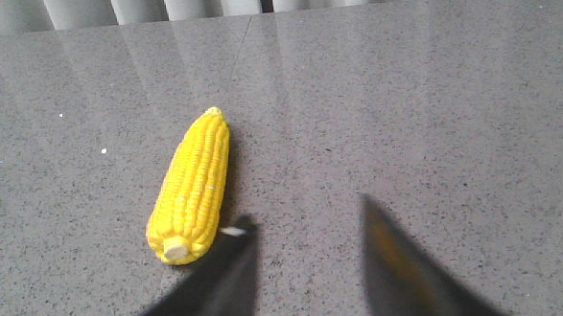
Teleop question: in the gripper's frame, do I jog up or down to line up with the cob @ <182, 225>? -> down
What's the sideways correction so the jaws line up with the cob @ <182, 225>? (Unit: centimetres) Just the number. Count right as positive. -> -8.9
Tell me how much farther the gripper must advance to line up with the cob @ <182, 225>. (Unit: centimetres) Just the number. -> 18.5
